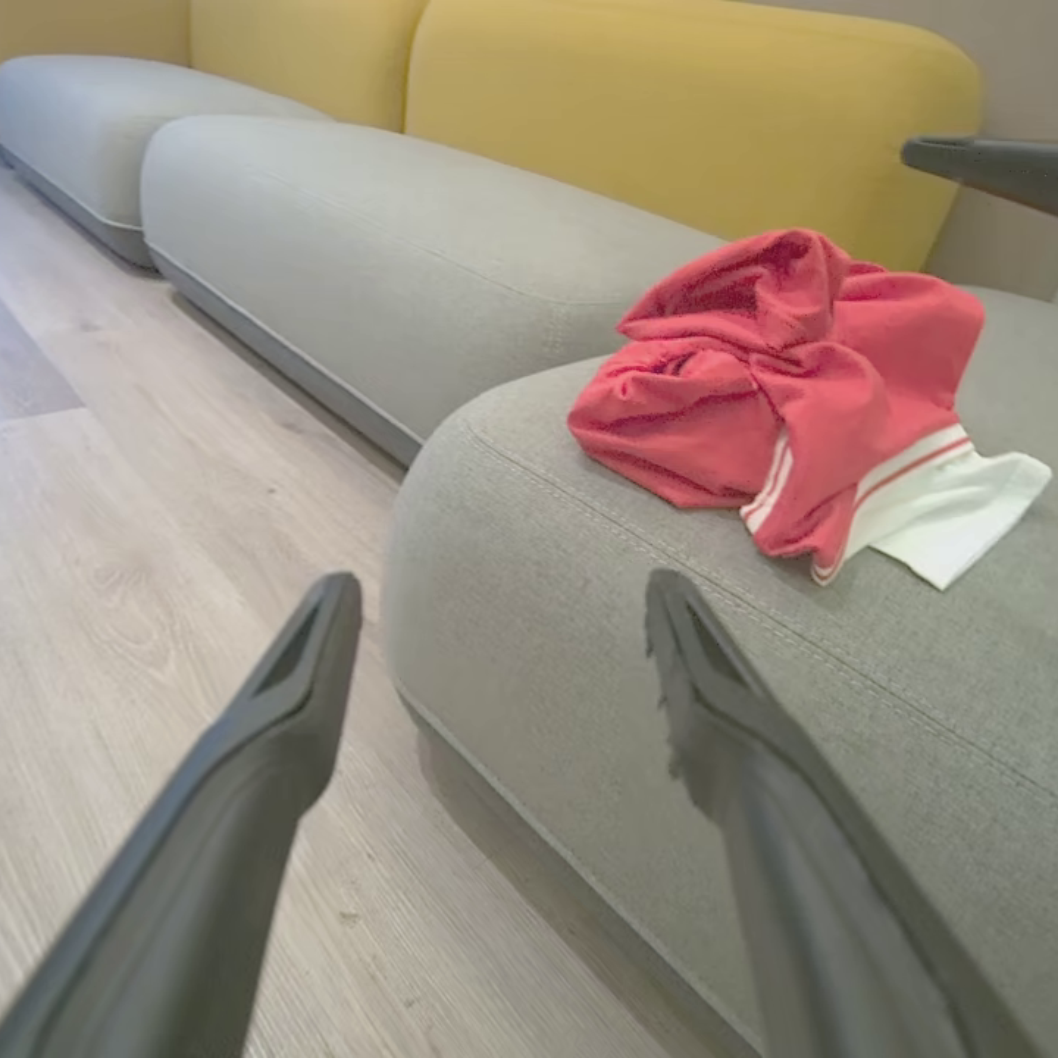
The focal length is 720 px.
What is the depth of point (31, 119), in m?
1.796
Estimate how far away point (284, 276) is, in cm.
108.2
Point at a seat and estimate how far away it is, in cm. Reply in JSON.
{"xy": [1055, 706], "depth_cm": 30.5}
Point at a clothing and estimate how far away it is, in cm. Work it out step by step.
Position in the image: (778, 369)
Edge pixels: (640, 300), (1026, 510)
Apparent span = √((1026 - 640)² + (510 - 300)²) = 439 px
Physical span ≈ 25.4 cm
Distance from the camera = focal length × physical span / apparent span = 720 × 25.4 / 439 = 41.7 cm
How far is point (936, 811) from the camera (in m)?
0.297
